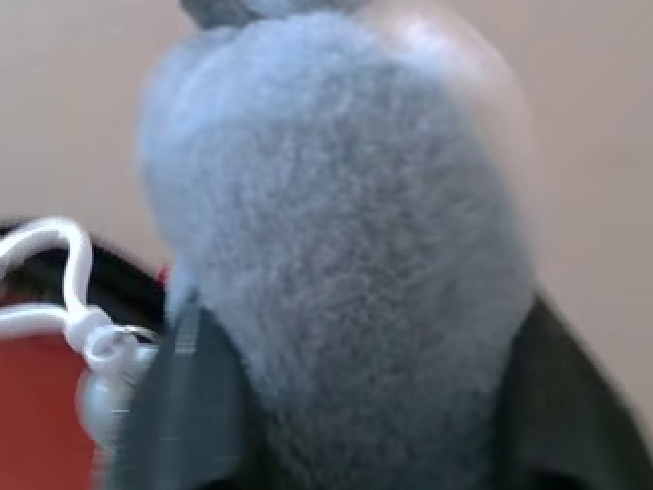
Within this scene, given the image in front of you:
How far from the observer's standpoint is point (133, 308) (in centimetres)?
17.2

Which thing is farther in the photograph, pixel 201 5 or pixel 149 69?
pixel 149 69

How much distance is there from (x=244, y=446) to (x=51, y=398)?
92 millimetres

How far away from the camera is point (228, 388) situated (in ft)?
0.288

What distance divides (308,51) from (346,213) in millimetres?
19

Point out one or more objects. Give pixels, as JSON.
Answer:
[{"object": "white cord", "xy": [33, 282]}]

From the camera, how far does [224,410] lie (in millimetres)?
84

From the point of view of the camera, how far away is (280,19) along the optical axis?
0.321ft

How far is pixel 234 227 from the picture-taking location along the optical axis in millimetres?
92

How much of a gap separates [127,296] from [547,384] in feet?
0.349

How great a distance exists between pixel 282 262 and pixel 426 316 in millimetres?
17

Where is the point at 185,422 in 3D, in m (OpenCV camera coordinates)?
(-0.015, 0.019, 0.082)

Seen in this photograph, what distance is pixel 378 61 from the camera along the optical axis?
8.7cm

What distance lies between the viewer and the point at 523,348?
0.096 meters

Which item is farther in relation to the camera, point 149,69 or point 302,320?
point 149,69

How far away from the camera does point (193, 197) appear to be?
96 mm

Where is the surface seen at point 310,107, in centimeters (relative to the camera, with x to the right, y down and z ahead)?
(-0.2, -1.5, 8.7)
